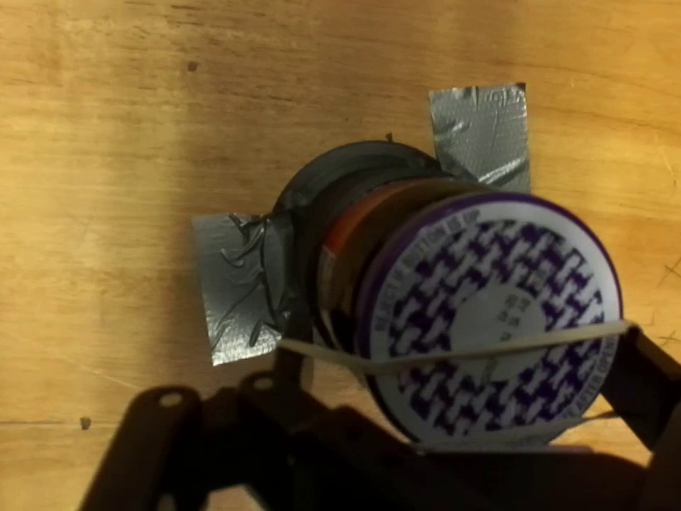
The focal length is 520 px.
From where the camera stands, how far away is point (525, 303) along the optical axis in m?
0.12

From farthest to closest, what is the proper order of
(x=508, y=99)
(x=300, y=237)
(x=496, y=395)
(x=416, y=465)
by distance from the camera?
(x=508, y=99)
(x=300, y=237)
(x=496, y=395)
(x=416, y=465)

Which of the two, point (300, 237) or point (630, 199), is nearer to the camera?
point (300, 237)

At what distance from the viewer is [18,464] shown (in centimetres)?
24.6

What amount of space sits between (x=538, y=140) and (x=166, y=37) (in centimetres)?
18.1

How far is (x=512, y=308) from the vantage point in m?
0.12

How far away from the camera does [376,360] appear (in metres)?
0.12

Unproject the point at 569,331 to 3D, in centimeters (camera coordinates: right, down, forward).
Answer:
(5.6, 1.9, 12.5)

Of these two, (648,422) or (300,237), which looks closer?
(648,422)

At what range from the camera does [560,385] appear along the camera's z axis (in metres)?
0.13

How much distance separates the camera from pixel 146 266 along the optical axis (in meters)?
0.24

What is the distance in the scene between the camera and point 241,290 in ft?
0.81

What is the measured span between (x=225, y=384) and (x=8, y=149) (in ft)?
0.46

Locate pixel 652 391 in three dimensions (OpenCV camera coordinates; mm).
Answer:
(77, 33, 126)

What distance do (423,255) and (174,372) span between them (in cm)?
17.5

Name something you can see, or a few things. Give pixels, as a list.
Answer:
- pale rubber band [497,350]

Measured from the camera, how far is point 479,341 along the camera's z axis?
0.12 meters

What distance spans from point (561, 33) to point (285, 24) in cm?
13.4
